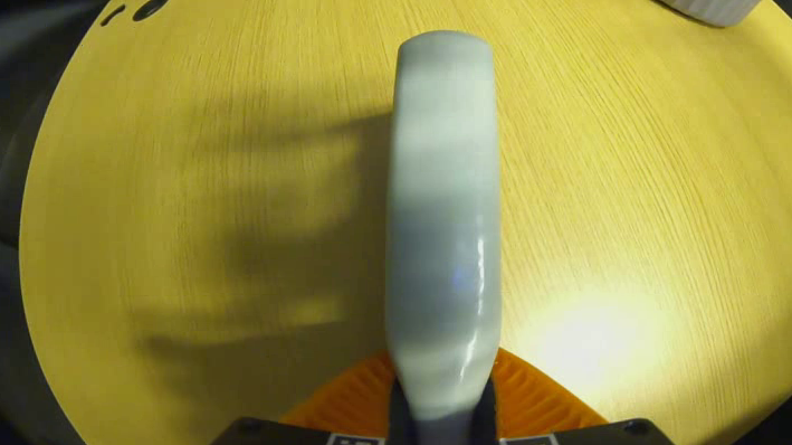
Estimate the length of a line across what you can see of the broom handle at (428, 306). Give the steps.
Real span ≈ 3.6 cm
Endpoints: (385, 306), (501, 306)
Span in pixels = 501 − 385 = 116 px
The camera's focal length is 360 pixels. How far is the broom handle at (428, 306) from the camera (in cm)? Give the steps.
Distance = focal length × real span / span in pixels = 360 × 3.6 / 116 = 11.2 cm
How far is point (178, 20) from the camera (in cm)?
23.9
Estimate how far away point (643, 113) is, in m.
0.214
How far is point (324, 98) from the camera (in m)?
0.212
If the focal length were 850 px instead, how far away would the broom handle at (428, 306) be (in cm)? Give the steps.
Distance = focal length × real span / span in pixels = 850 × 3.6 / 116 = 26.4 cm
